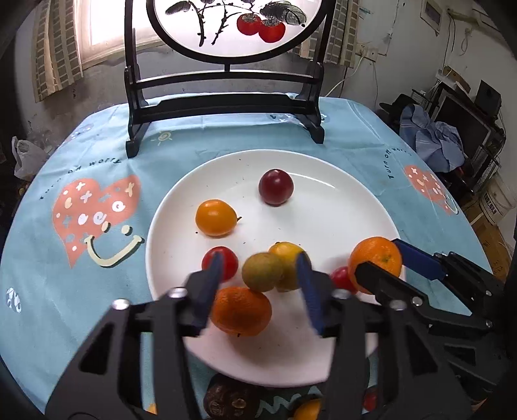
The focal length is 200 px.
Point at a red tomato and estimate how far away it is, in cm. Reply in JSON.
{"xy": [230, 263], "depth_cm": 15.5}
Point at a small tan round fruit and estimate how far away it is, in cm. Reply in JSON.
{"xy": [262, 270], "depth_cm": 11.8}
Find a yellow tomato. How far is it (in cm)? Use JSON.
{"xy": [216, 219], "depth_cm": 17.5}
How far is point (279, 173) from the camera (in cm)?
21.1
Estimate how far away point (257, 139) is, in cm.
33.1
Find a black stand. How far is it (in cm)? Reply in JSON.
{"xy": [304, 105], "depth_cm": 36.3}
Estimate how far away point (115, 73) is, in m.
0.604
